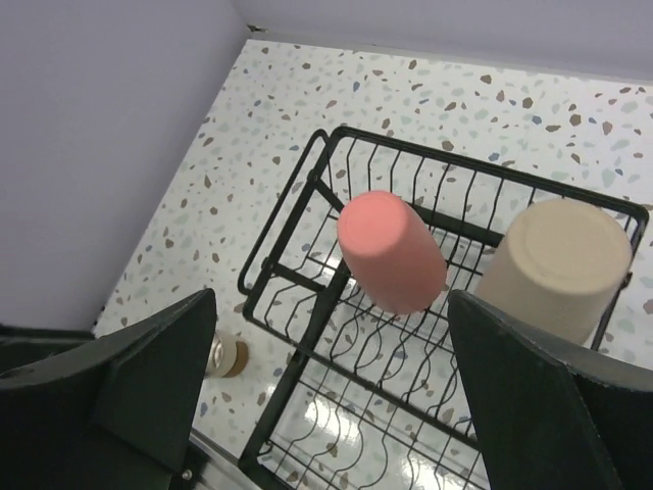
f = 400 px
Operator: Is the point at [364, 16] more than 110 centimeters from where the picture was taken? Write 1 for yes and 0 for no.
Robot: 0
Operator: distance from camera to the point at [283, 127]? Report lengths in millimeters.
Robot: approximately 738 millimeters
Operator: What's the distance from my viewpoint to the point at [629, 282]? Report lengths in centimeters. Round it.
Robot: approximately 47 centimeters
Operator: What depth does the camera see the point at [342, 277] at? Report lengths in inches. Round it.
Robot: approximately 22 inches
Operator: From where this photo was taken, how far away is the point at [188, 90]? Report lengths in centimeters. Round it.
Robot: approximately 81 centimeters
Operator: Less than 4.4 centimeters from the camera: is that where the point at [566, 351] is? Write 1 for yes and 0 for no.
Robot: 0
